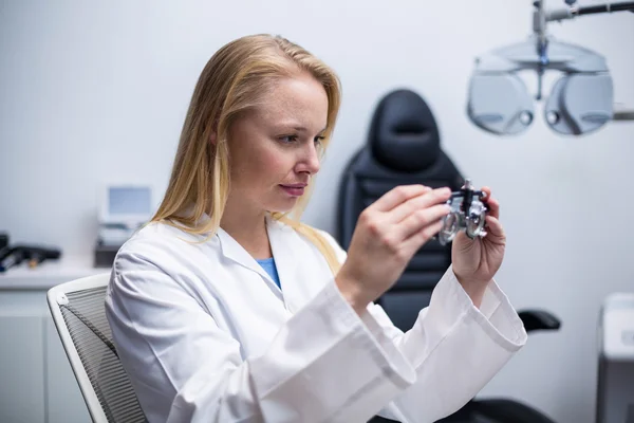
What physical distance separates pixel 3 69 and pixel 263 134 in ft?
5.00

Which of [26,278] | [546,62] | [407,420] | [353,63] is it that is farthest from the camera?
[353,63]

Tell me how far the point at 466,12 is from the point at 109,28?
1.33m

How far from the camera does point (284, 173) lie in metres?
1.20

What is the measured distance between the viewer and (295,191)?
1.23 metres

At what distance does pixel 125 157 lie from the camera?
2.41m

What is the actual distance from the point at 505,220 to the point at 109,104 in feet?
5.17

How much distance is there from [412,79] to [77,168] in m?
1.28

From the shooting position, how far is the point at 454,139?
2.69 m

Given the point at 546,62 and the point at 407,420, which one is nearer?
the point at 407,420

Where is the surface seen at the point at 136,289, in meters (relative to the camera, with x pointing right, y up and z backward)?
(-0.28, -0.12, -1.06)

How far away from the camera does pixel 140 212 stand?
2.35 m

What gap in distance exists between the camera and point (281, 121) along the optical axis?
1191mm

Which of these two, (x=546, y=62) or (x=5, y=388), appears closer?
(x=546, y=62)

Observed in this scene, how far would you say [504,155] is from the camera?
2717 mm

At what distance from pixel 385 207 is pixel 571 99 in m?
1.01

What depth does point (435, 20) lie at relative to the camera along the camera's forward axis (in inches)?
103

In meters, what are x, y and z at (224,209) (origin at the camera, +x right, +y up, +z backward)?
(-0.18, 0.00, -1.31)

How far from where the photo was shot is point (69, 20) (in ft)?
7.67

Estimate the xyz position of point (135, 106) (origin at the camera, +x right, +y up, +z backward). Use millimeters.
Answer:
(-636, 369, -2396)

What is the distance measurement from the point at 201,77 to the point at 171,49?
119 cm

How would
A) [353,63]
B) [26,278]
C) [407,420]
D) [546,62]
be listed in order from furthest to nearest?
[353,63] → [26,278] → [546,62] → [407,420]

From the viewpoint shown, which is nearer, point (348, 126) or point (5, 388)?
point (5, 388)
